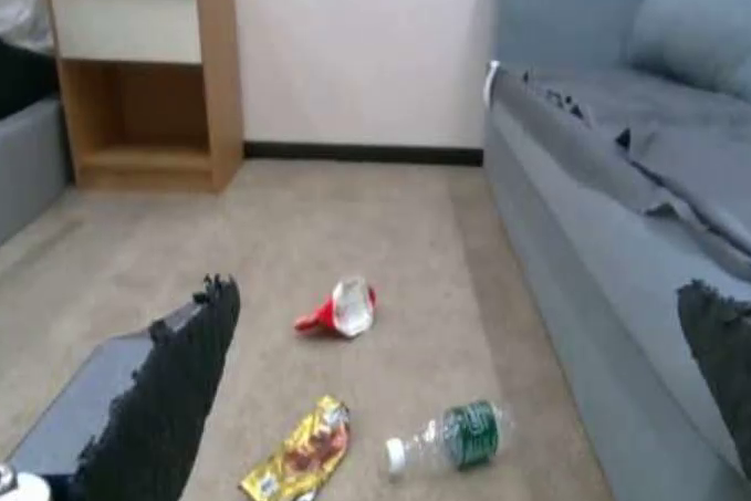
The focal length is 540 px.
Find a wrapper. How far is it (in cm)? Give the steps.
Pixel: (298, 457)
Edges: (284, 440), (327, 480)
Apparent size = √((327 - 284)² + (480 - 440)²) = 59 px
Physical size ≈ 7.3 cm
Distance from the camera = focal length · physical size / apparent size = 540 · 7.3 / 59 = 66.8 cm
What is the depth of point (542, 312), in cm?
102.4
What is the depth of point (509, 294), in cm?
114.1
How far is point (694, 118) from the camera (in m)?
0.869
